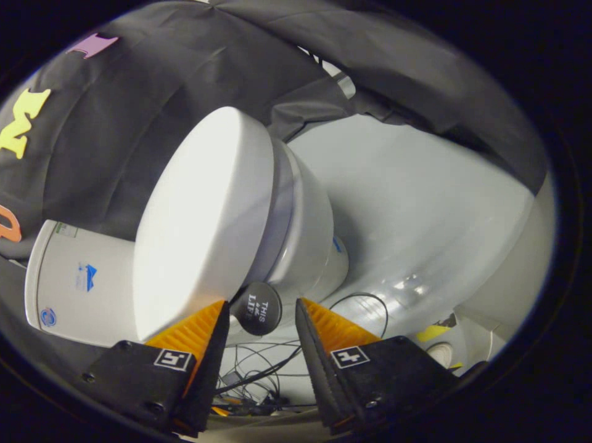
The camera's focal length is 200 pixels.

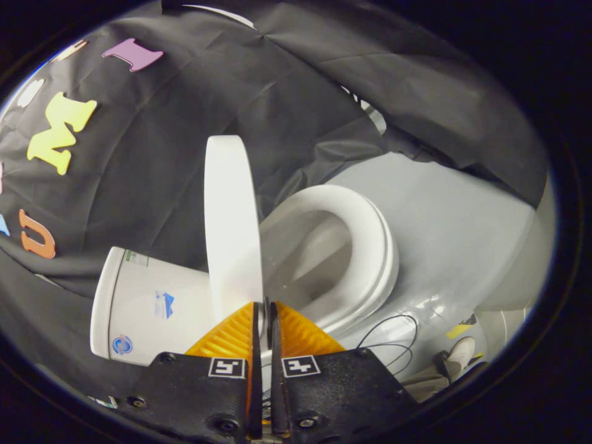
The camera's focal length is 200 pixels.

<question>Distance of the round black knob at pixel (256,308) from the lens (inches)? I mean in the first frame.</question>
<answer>4.8</answer>
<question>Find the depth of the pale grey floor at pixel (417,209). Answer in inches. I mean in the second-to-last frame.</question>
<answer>17.2</answer>
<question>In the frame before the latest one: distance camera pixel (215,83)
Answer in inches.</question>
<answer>24.1</answer>
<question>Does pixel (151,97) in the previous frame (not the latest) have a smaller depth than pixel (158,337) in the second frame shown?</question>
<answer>No</answer>
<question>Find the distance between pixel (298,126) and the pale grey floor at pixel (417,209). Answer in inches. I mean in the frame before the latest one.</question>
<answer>27.1</answer>
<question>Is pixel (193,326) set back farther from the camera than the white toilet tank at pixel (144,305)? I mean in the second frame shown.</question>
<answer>Yes</answer>
